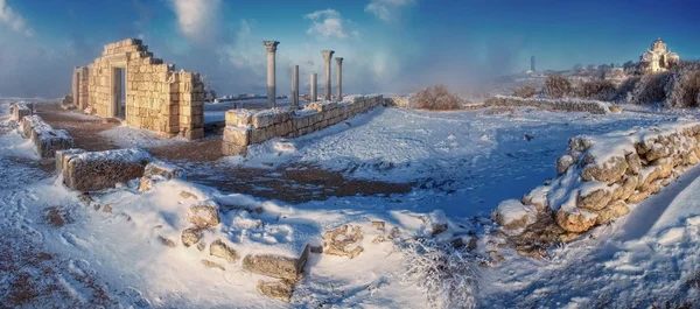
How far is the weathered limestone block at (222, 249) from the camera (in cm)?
517.6
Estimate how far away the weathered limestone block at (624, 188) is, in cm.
505.9
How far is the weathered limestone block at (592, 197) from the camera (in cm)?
485.9
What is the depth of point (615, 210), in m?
4.95
